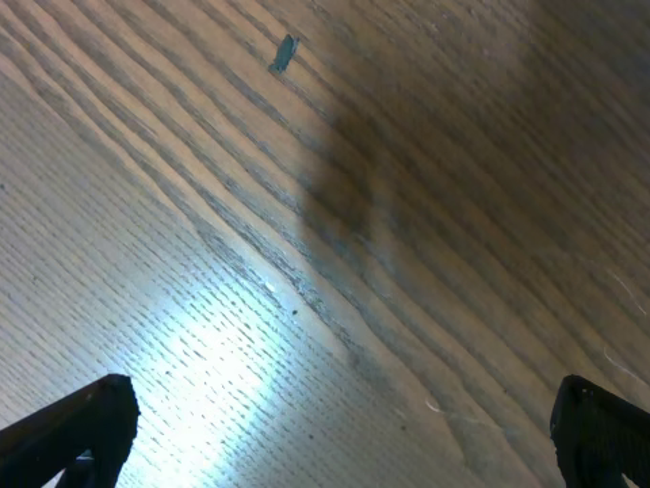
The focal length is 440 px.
[request] If you measured from the camera, would the point at <179, 213> or the point at <79, 437> be closer?
[reply] the point at <79, 437>
[request] what is distance of the point at <113, 210> to the camera
Report lengths in cm.
[reply] 17.7 cm
[request] What is the depth value of the point at <405, 204>? Report lengths in cm.
[reply] 16.9 cm
[request] distance from camera to the point at <561, 157>? Report lengths in cm.
[reply] 16.2 cm
[request] So how far away from us is the point at <33, 335> in this picture? Report lengths in cm.
[reply] 18.7 cm
[request] Would you say the point at <383, 416> lies more than 9.5 cm from where the camera is? (Y/N)
[reply] Y
